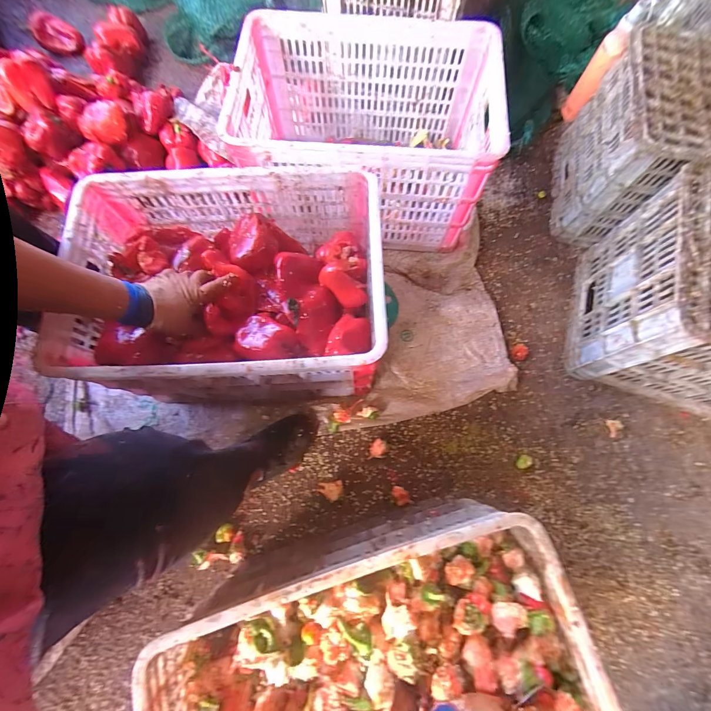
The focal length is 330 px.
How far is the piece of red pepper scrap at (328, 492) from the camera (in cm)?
67.8
